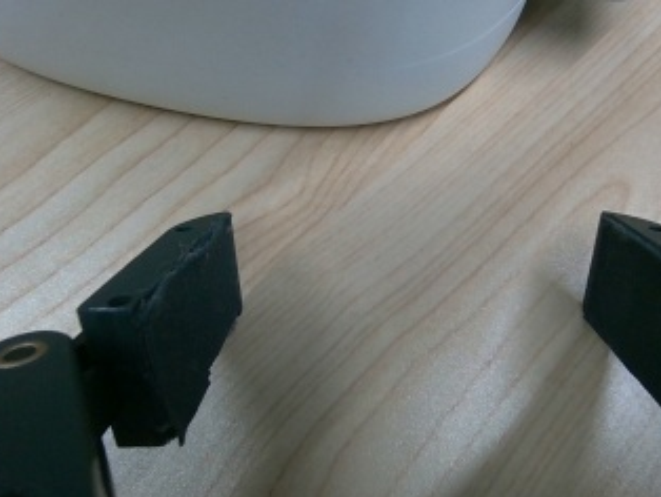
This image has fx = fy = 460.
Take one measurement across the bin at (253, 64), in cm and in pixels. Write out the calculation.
True span ≈ 12.6 cm
Opposite edges: (13, 63), (487, 63)
Span in pixels = 487 − 13 = 474 px
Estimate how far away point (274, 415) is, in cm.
9.3
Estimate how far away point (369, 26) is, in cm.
9.4
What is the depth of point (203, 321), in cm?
7.6
